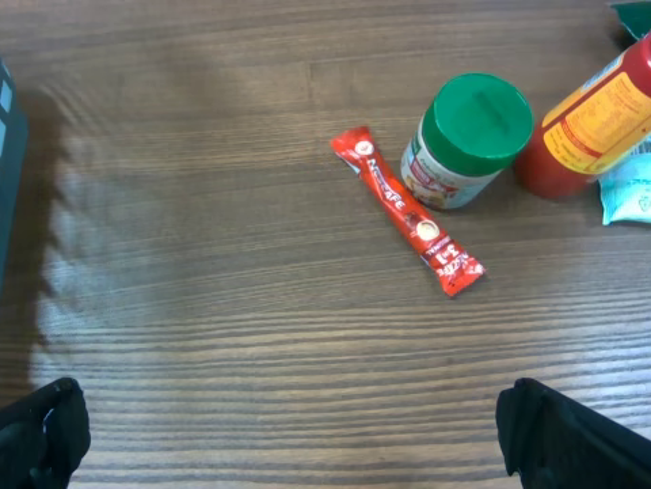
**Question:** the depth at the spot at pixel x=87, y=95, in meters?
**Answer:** 0.366 meters

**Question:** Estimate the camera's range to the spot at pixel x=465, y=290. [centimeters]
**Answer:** 33.9 centimeters

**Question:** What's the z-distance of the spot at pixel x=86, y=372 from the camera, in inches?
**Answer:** 11.6 inches

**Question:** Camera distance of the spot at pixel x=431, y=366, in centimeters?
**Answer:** 31.9 centimeters

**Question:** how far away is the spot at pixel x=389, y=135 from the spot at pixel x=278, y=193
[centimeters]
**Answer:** 10.8 centimeters

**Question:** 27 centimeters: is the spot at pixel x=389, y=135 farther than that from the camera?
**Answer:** yes

